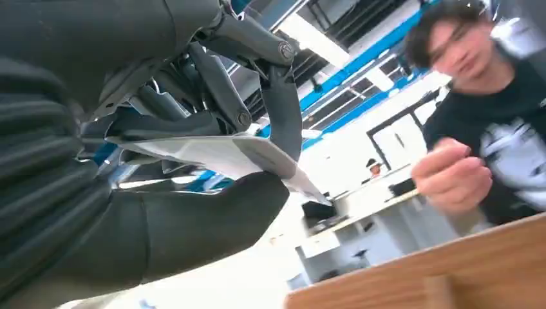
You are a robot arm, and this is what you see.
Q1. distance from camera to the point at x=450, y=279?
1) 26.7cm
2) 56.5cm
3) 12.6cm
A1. 3

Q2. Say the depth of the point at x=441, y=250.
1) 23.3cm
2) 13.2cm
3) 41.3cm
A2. 2

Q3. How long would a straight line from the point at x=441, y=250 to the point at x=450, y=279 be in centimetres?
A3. 1.3cm

